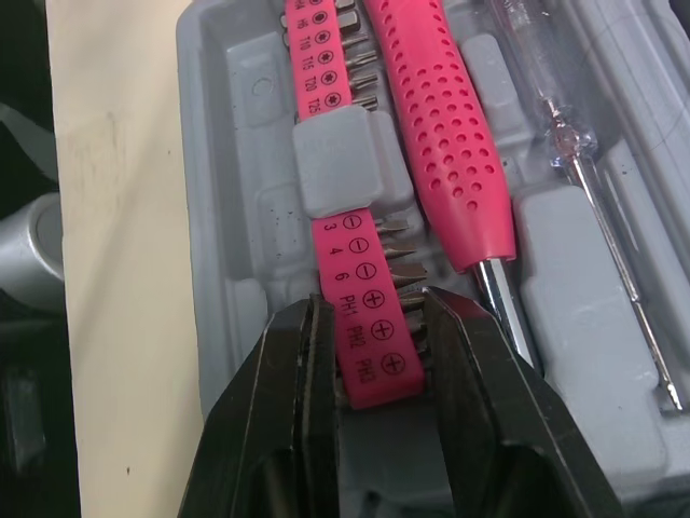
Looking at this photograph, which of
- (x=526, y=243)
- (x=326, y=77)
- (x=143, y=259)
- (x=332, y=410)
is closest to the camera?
(x=332, y=410)

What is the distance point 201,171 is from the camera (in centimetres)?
12.2

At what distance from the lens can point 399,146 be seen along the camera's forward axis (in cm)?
11.5

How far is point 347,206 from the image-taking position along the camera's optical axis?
110 millimetres

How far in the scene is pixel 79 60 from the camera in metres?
0.180

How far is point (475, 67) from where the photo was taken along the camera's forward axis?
0.396ft

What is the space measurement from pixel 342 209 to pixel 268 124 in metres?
0.049

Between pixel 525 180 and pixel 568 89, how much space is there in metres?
0.029

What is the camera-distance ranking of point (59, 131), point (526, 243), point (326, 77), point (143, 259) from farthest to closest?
point (59, 131) → point (143, 259) → point (326, 77) → point (526, 243)

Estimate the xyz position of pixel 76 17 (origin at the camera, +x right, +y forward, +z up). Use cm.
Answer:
(-12.3, 18.9, 11.0)

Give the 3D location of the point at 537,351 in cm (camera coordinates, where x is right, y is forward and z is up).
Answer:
(4.2, 9.5, -2.0)

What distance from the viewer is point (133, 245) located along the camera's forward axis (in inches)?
5.79

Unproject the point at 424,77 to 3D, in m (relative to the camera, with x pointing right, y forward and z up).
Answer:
(0.020, 0.113, 0.049)

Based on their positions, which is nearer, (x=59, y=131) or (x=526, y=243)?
(x=526, y=243)

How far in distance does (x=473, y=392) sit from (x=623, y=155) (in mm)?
75

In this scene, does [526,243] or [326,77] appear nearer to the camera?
[526,243]

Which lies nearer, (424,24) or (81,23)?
(424,24)

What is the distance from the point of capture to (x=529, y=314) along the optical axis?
97mm

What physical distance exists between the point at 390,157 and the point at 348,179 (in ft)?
0.043

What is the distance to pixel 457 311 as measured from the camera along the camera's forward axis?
0.081m

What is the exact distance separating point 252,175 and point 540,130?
0.084 meters

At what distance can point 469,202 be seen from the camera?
10.2cm

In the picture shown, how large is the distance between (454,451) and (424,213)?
2.39 inches
